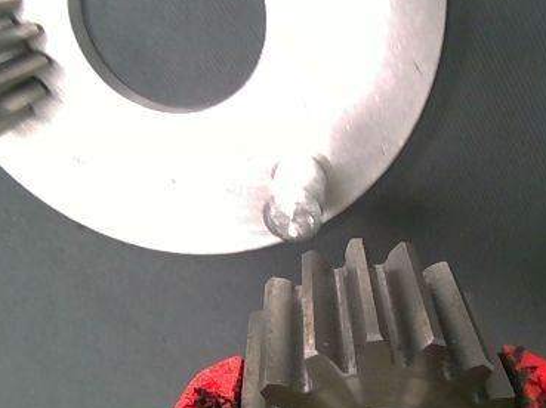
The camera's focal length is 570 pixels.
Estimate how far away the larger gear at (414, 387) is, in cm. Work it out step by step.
Real size ~ 4.0 cm
Edges: (246, 372), (512, 396)
Size in pixels = sqrt((512 - 246)**2 + (396 - 372)**2) = 267 px
Distance = focal length * real size / size in pixels = 570 * 4.0 / 267 = 8.5 cm
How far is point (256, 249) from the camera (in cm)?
17.0
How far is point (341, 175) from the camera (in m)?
0.157
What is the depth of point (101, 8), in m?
0.146
